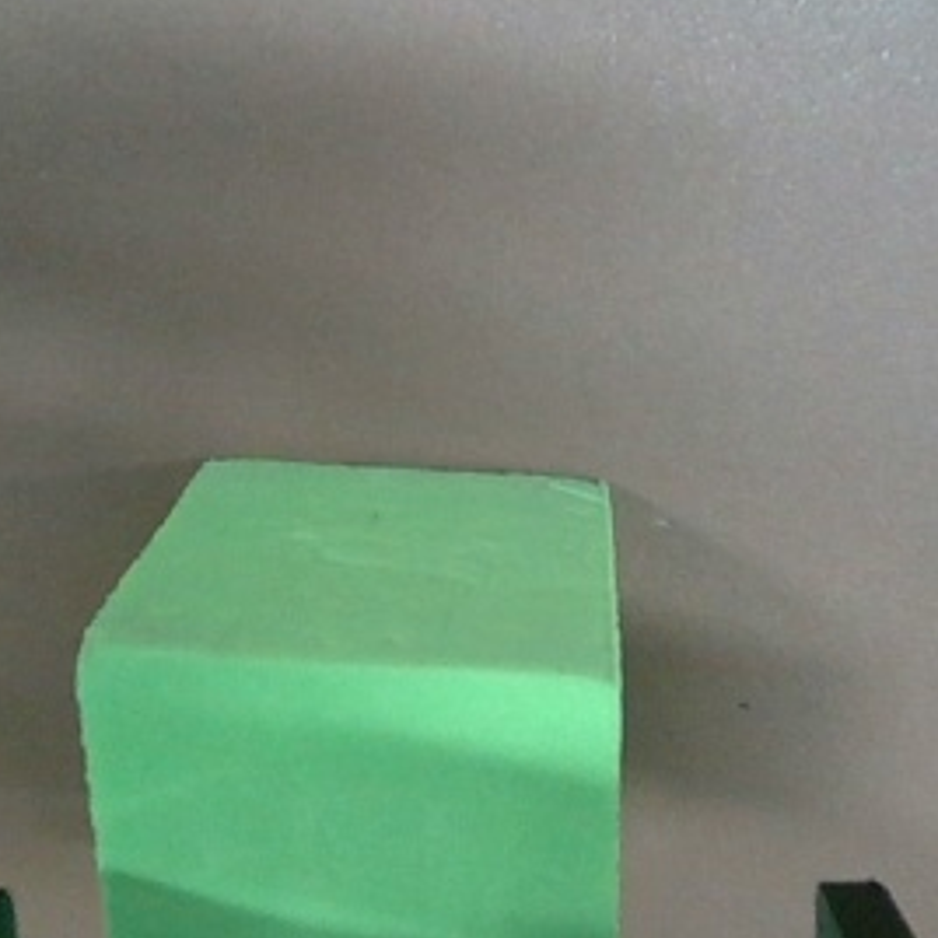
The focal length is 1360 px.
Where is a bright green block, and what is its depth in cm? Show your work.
Position in the image: (351, 670)
Edges: (90, 780), (619, 790)
Apparent span = √((619 − 90)² + (790 − 780)²) = 529 px
Actual span ≈ 5.7 cm
Distance = focal length × actual span / apparent span = 1360 × 5.7 / 529 = 14.7 cm
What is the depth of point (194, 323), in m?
0.192
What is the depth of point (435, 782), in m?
0.146
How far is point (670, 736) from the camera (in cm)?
20.9
